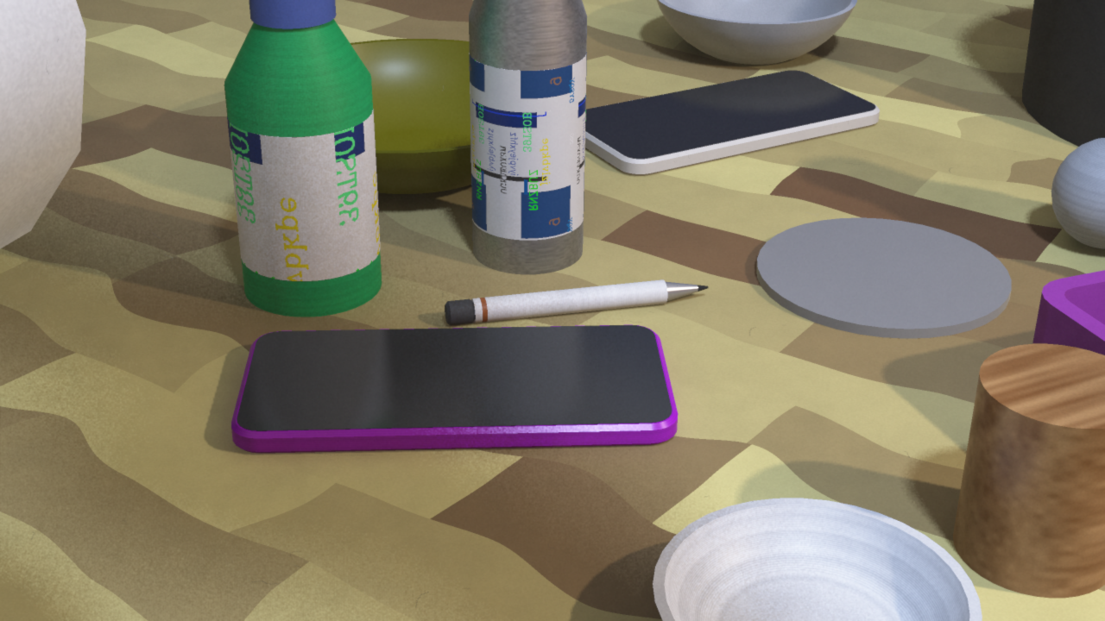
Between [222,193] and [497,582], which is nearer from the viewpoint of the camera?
[497,582]

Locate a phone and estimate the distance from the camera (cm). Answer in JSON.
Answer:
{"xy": [454, 389], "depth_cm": 49.9}

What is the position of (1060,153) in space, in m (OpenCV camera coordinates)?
(0.239, -0.074, 0.710)

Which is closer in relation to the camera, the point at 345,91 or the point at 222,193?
the point at 345,91

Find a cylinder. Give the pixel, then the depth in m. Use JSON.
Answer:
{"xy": [1036, 473], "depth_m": 0.402}

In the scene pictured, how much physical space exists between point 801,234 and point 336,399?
0.730 feet

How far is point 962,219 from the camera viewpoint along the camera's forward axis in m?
0.643

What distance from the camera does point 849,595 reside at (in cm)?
41.2

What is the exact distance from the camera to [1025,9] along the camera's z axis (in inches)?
36.10

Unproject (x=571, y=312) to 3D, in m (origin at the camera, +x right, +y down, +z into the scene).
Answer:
(0.007, 0.001, 0.562)

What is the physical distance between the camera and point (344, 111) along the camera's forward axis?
530mm

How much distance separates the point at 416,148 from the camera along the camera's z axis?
698mm

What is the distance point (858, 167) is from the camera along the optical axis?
69.3 centimetres

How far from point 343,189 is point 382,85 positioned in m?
0.204

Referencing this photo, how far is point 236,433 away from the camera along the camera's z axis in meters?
0.477

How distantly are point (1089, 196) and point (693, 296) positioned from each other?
6.44 inches

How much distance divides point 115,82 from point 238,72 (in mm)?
286

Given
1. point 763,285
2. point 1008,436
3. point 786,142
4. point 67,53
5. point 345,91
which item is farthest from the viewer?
point 786,142

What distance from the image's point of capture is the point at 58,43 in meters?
0.218
